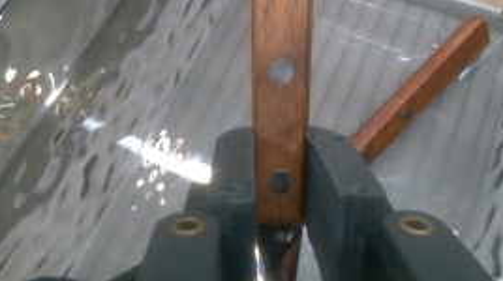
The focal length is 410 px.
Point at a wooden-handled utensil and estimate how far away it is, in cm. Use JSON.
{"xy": [282, 49], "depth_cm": 8.2}
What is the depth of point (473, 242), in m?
0.17
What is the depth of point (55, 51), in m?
0.17
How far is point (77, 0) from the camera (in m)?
0.17
